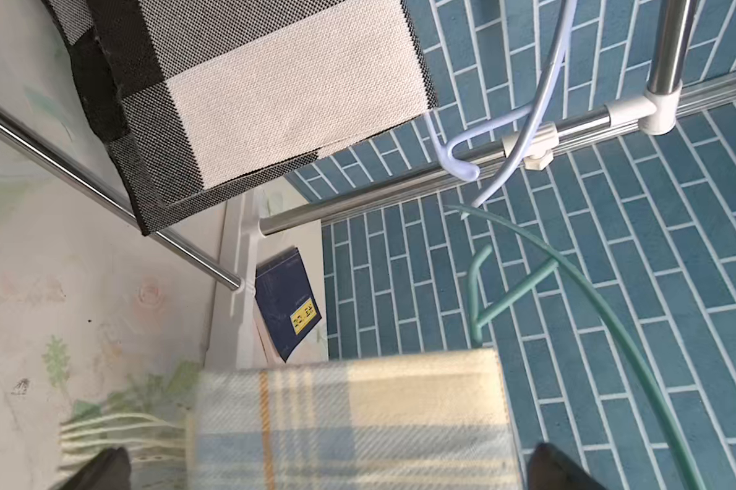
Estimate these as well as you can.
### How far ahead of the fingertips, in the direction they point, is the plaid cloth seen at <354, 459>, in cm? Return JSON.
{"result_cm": 9.1}

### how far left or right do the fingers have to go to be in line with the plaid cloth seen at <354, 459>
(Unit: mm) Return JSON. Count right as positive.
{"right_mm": 16}

